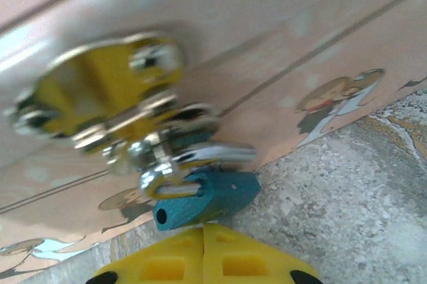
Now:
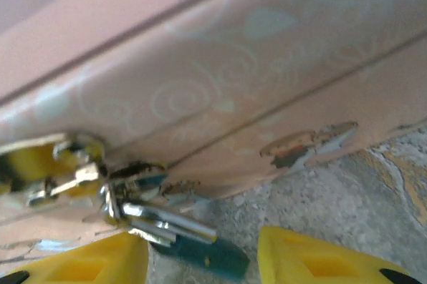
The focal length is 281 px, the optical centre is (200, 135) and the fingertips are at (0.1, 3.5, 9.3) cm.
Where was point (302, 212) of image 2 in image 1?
[323, 185]
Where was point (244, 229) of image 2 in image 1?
[267, 212]
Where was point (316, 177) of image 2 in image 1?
[329, 149]
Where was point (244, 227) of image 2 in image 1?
[266, 211]
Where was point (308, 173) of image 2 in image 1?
[321, 146]
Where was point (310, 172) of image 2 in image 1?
[323, 145]
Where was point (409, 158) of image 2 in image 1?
[413, 119]
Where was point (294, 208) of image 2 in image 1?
[313, 182]
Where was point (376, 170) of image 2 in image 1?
[385, 134]
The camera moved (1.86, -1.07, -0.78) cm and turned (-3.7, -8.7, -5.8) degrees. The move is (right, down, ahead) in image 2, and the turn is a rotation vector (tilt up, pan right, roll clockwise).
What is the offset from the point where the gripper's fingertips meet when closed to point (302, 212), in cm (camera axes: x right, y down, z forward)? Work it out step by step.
Same point in image 1: (323, 185)
Lens distortion: small
Without the rotation = (323, 185) rotated by (3.7, 8.7, 5.8) degrees = (371, 185)
Parallax in x = 371 − 302 = 69 px
Pixels from centre = 371 − 200 = 171 px
Depth = (focal length × move right − pixels from centre × move ahead) ÷ parallax = (281 × 1.86 − 171 × (-0.78)) ÷ 69 = (522.66 − (-133.38)) ÷ 69 = 656.04 ÷ 69 = 9.5 cm
Right of the camera = (x − centre x) × depth ÷ focal length = (302 − 200) × 9.5 ÷ 281 = 3.4 cm
Down from the camera = (y − centre y) × depth ÷ focal length = (212 − 135) × 9.5 ÷ 281 = 2.6 cm
Offset = (right, down, depth) − fingertips = (3.4, 2.6, 9.5) − (0.1, 3.5, 9.3) = (3.3, -0.9, 0.2) cm
Between the fingers? maybe
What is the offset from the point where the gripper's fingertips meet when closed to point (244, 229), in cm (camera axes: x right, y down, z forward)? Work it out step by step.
Same point in image 1: (267, 212)
Lens distortion: small
Without the rotation = (267, 212) rotated by (3.7, 8.7, 5.8) degrees = (305, 205)
Parallax in x = 305 − 244 = 61 px
Pixels from centre = 305 − 200 = 105 px
Depth = (focal length × move right − pixels from centre × move ahead) ÷ parallax = (281 × 1.86 − 105 × (-0.78)) ÷ 61 = (522.66 − (-81.9)) ÷ 61 = 604.56 ÷ 61 = 9.9 cm
Right of the camera = (x − centre x) × depth ÷ focal length = (244 − 200) × 9.9 ÷ 281 = 1.6 cm
Down from the camera = (y − centre y) × depth ÷ focal length = (229 − 135) × 9.9 ÷ 281 = 3.3 cm
Offset = (right, down, depth) − fingertips = (1.6, 3.3, 9.9) − (0.1, 3.5, 9.3) = (1.5, -0.2, 0.6) cm
Between the fingers? maybe
